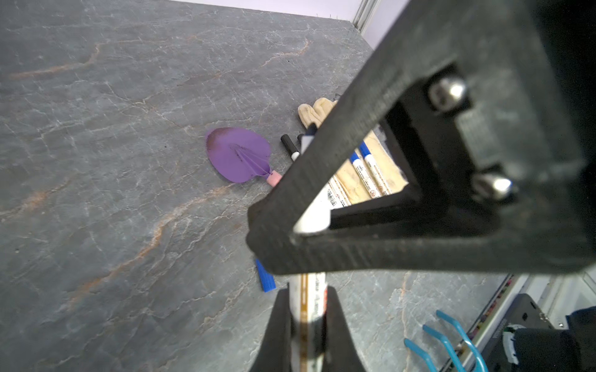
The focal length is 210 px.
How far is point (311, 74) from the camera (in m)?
0.445
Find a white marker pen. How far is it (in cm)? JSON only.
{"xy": [311, 309], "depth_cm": 7.2}
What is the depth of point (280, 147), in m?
0.328
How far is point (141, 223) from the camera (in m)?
0.221
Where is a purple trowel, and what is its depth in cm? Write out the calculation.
Pixel: (238, 154)
Endpoints: (241, 182), (246, 129)
Size in the image = √((246 − 241)² + (182 − 129)²) = 53 px
True size ≈ 7.3 cm
Depth = focal length × true size / size in the image = 210 × 7.3 / 53 = 28.9 cm
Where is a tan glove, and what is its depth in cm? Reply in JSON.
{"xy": [314, 111], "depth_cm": 38.1}
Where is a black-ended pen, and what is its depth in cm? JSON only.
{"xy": [289, 146], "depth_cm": 32.1}
